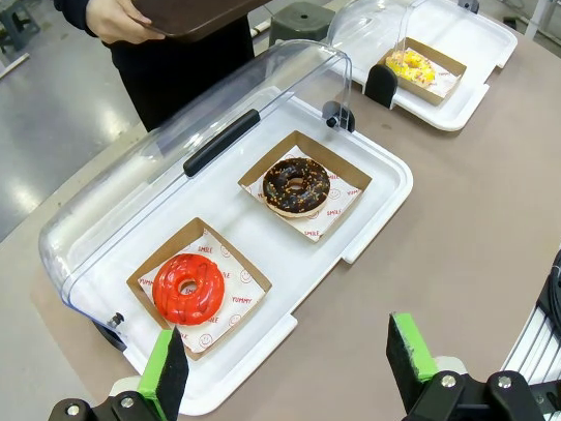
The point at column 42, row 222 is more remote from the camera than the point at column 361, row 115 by 82.5 centimeters.
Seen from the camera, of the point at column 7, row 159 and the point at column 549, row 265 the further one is the point at column 7, row 159.
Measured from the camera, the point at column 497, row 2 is 224.9 centimeters away.
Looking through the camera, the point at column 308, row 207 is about 49.6 centimeters away.
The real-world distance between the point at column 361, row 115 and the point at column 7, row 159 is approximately 195.5 centimeters.
